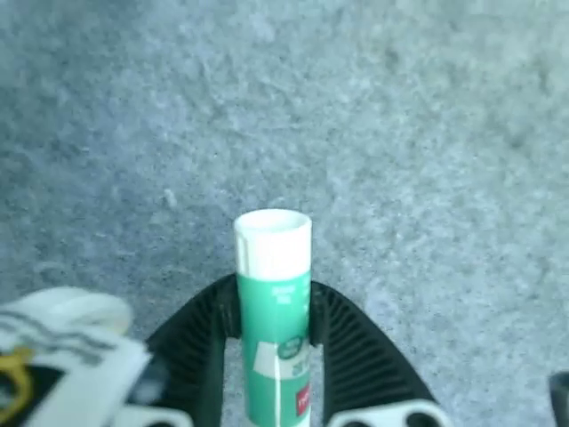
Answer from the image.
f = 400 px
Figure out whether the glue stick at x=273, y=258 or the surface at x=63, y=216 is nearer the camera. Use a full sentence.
Comparing the surface at x=63, y=216 and the glue stick at x=273, y=258, the smaller distance from the camera belongs to the glue stick at x=273, y=258.
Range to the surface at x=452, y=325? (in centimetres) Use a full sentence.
Relative to the camera, the surface at x=452, y=325 sits at a depth of 17.9 cm.
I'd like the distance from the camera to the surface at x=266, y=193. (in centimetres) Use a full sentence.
The range from the camera to the surface at x=266, y=193 is 15.6 cm.
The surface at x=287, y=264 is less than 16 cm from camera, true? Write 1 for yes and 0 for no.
1
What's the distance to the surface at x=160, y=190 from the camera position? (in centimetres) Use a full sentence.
The surface at x=160, y=190 has a depth from the camera of 15.6 cm.
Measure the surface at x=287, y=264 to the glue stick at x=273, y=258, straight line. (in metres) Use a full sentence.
The distance of the surface at x=287, y=264 from the glue stick at x=273, y=258 is about 0.004 m.
